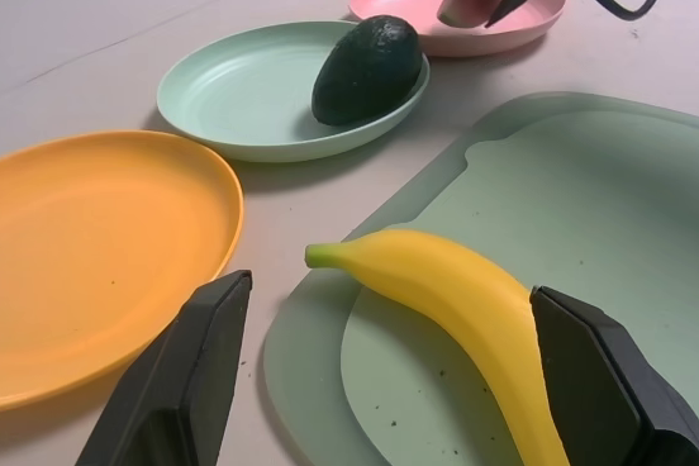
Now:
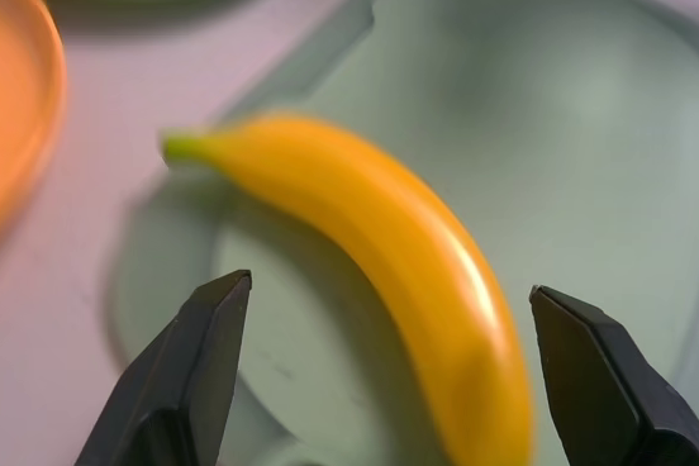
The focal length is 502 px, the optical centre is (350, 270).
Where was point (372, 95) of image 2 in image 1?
[468, 217]
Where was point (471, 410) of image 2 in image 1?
[551, 449]
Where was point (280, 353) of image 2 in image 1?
[391, 408]
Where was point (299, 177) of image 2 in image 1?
[405, 272]
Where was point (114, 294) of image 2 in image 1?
[268, 363]
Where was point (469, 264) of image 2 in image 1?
hidden
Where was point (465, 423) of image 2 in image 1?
[546, 461]
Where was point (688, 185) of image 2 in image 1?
out of view
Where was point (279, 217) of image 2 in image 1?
[391, 306]
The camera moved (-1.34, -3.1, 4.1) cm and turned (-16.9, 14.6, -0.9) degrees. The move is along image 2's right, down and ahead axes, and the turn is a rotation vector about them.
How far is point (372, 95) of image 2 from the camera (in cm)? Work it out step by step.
Match in image 1: (468, 217)
Lens distortion: small
With the camera's turn undone = (468, 217) rotated by (16.9, -14.6, 0.9) degrees = (343, 62)
Shift in y = 62 - 95 = -33 px
Pixels from centre = 62 - 270 = -208 px
Depth = (focal length * move down - pixels from centre * move ahead) / shift = (502 * (-3.1) - (-208) * 4.1) / (-33) = (-1556.2 - (-852.8)) / (-33) = -703.4 / (-33) = 21.3 cm
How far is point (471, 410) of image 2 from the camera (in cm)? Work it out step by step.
Match in image 1: (551, 449)
Lens distortion: small
With the camera's turn undone = (551, 449) rotated by (16.9, -14.6, 0.9) degrees = (405, 289)
Shift in y = 289 - 410 = -121 px
Pixels from centre = 289 - 270 = 19 px
Depth = (focal length * move down - pixels from centre * move ahead) / shift = (502 * (-3.1) - 19 * 4.1) / (-121) = (-1556.2 - 77.9) / (-121) = -1634.1 / (-121) = 13.5 cm
